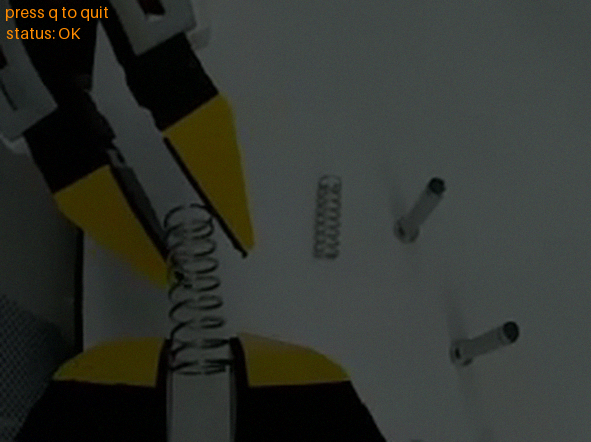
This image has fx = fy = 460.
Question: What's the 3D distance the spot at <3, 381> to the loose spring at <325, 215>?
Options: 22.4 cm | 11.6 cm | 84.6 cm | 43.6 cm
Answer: 22.4 cm

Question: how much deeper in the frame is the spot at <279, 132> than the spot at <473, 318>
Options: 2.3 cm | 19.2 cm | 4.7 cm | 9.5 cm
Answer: 4.7 cm

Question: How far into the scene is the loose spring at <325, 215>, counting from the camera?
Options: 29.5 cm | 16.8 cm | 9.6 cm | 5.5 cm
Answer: 29.5 cm

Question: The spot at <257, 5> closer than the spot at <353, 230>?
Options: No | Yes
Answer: No

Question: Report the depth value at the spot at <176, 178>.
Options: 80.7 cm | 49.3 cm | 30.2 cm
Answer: 30.2 cm

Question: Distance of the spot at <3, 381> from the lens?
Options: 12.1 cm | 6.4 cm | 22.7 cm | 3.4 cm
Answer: 22.7 cm

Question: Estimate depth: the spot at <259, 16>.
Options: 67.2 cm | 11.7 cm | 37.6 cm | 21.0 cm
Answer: 37.6 cm

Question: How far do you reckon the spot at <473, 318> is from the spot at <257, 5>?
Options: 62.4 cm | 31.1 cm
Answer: 31.1 cm

